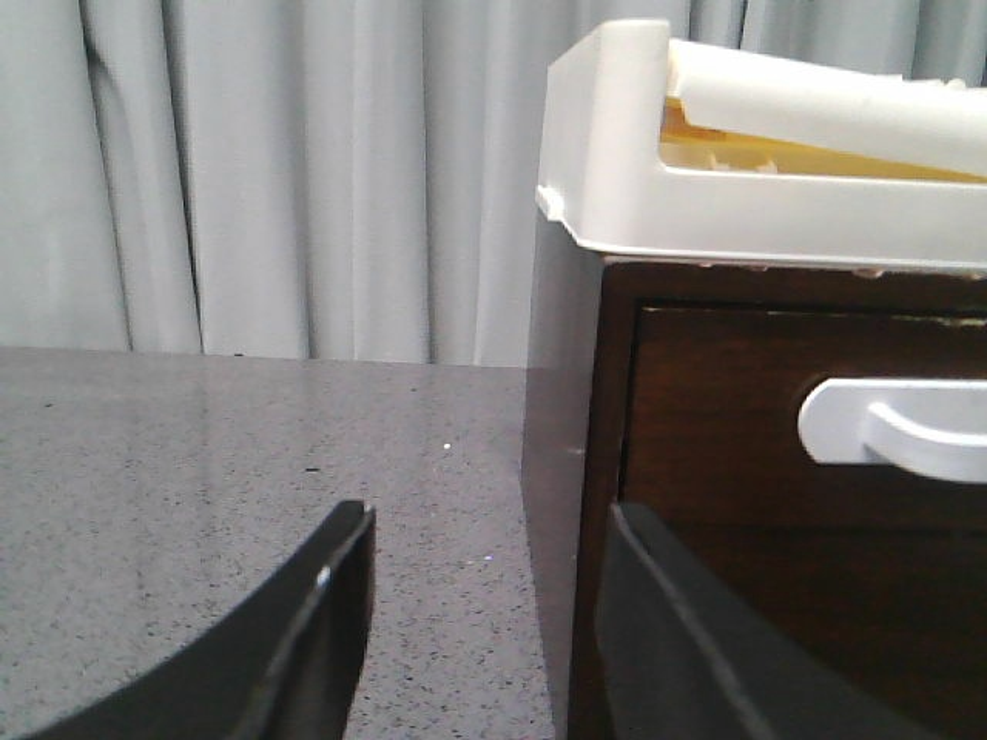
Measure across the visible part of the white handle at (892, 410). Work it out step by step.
Real size ≈ 2.8 cm
Edge pixels: (892, 380), (892, 464)
Size in the image = 464 - 380 = 84 px
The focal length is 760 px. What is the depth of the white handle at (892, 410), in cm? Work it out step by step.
Depth = focal length · real size / size in the image = 760 · 2.8 / 84 = 25.3 cm
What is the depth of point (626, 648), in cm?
9.6
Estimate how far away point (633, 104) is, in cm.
24.1
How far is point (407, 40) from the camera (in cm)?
74.2
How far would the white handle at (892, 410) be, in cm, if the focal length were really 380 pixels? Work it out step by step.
Depth = focal length · real size / size in the image = 380 · 2.8 / 84 = 12.7 cm
